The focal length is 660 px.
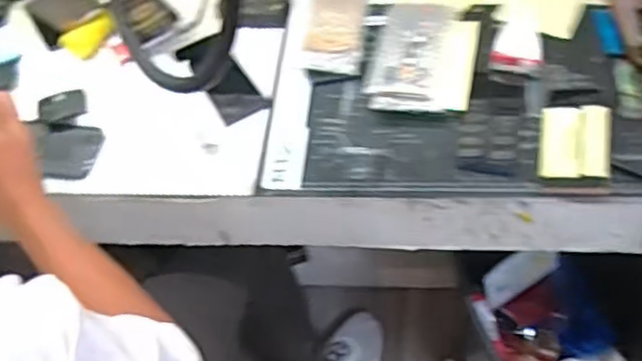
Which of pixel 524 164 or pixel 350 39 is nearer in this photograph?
pixel 524 164

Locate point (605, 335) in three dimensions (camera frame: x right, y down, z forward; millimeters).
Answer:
(502, 273, 1090)

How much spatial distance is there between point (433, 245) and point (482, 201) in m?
0.108

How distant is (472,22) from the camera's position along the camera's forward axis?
84.7 centimetres

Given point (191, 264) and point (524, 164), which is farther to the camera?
point (191, 264)

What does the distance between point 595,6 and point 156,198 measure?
0.626 m

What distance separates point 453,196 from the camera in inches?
29.75

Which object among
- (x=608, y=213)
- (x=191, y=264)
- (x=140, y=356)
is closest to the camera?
(x=140, y=356)

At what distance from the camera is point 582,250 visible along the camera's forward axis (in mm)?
786

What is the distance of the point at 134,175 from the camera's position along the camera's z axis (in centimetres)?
82.6

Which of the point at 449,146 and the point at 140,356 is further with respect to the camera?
the point at 449,146

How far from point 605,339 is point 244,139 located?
726mm

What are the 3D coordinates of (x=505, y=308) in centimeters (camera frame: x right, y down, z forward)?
(33.7, 23.3, 115.2)

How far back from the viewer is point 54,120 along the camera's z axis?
0.895 m

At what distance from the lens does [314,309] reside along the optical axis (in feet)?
4.870

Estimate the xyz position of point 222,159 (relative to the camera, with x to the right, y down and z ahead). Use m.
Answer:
(-0.115, -0.024, 0.826)

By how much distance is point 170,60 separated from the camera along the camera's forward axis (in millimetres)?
940

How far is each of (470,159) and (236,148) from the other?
0.284m

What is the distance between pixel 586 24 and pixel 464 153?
27.0 cm

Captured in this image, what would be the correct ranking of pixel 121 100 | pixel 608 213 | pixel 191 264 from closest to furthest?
pixel 608 213 < pixel 121 100 < pixel 191 264

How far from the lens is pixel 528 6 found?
0.888 m

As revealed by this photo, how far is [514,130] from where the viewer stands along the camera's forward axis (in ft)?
2.585

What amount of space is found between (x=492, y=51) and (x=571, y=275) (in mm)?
504
